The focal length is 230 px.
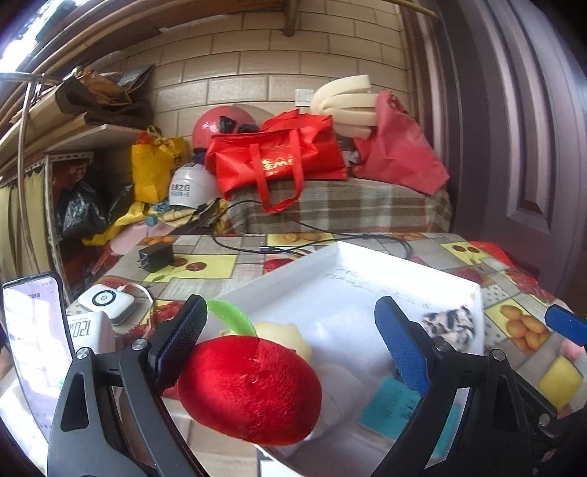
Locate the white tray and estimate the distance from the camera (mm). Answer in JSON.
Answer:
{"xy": [330, 264], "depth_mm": 361}

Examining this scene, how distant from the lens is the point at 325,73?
80.3cm

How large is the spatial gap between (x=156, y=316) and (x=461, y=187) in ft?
2.959

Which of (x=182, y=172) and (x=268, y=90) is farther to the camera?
(x=268, y=90)

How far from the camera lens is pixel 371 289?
12.06 inches

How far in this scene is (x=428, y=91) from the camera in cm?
64.3

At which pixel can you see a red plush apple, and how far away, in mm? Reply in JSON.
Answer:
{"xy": [253, 388], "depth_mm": 69}

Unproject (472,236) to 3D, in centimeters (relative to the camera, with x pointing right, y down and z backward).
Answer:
(70.2, -1.5, -66.8)

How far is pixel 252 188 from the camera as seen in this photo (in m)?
0.611

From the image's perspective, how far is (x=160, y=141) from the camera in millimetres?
689

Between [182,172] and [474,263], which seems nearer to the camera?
[474,263]

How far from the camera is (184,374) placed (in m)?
0.075

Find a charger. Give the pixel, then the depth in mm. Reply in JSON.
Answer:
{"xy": [155, 257], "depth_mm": 353}

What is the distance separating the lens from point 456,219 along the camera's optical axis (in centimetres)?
64.6

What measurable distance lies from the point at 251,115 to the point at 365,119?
0.410 m

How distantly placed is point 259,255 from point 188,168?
48.7 cm

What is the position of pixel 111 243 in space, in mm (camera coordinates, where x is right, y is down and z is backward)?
(-686, 10, -660)

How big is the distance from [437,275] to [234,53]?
3.685ft

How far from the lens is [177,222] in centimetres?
66.6

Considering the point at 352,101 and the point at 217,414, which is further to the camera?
the point at 352,101
